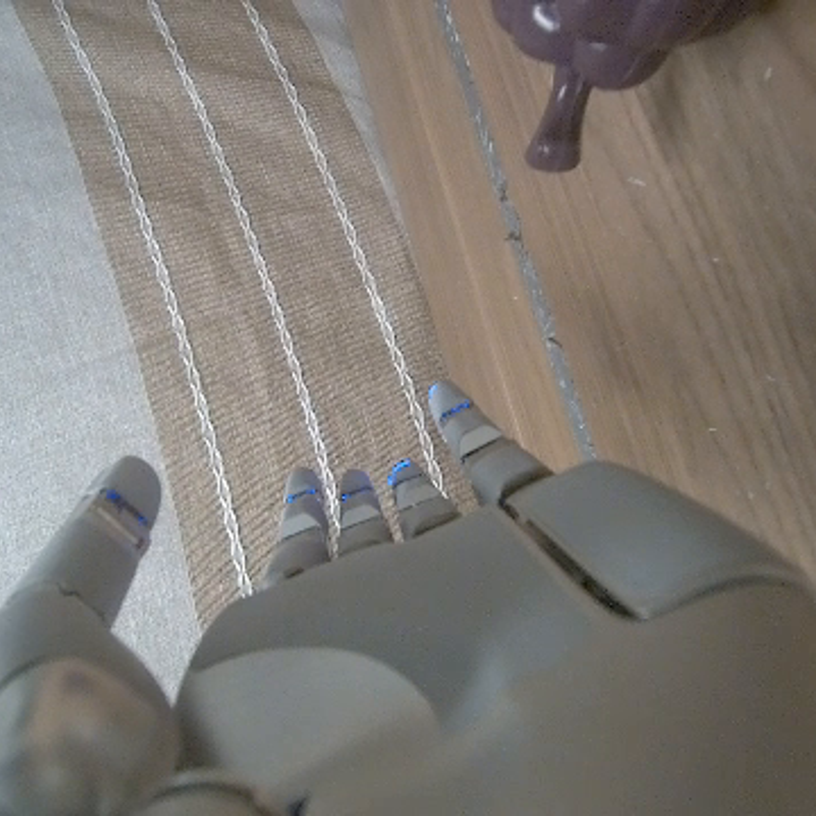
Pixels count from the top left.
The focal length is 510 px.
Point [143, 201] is 28 centimetres above the table.
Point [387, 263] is 3 centimetres above the table.
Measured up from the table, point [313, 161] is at 8 centimetres.
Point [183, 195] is 23 centimetres above the table.
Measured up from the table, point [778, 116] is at 0 centimetres.
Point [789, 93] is 0 centimetres above the table.
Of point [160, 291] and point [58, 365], point [58, 365] is higher.
